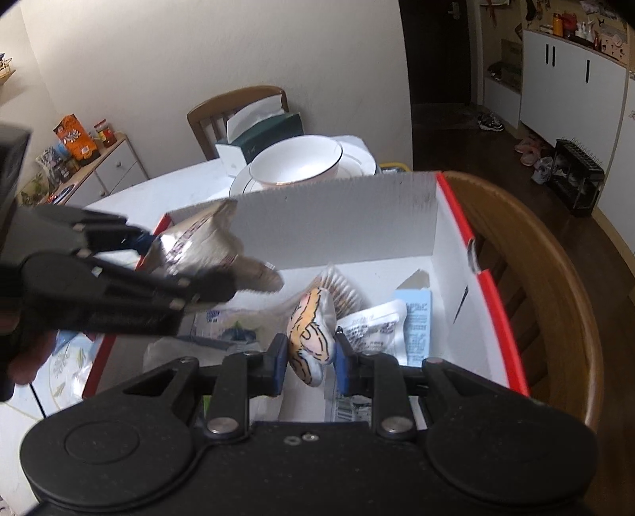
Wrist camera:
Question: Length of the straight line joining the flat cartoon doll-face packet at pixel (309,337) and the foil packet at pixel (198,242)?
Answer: about 105 millimeters

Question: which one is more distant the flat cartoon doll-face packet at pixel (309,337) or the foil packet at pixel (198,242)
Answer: the foil packet

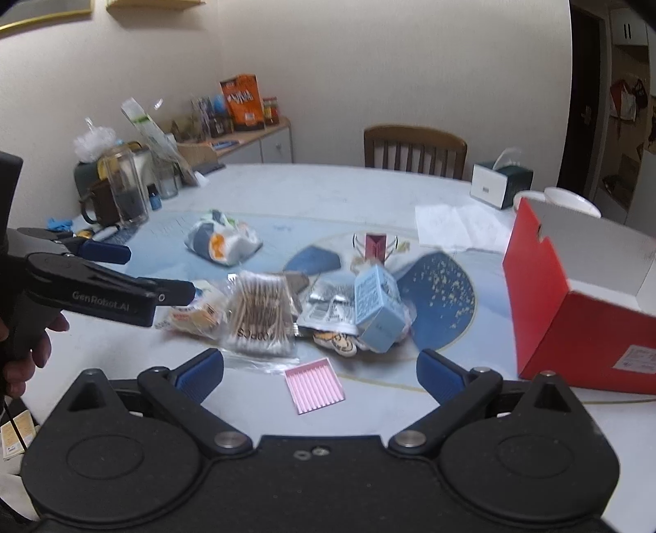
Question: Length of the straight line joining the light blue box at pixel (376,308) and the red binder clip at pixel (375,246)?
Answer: about 118 millimeters

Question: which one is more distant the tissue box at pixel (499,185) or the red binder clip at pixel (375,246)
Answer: the tissue box

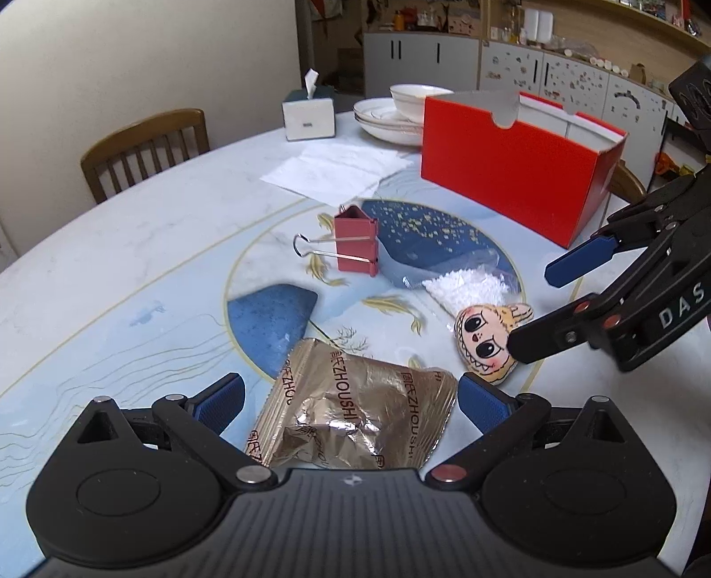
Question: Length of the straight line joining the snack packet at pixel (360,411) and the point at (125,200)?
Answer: about 493 millimeters

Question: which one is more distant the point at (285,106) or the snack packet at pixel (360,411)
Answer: the point at (285,106)

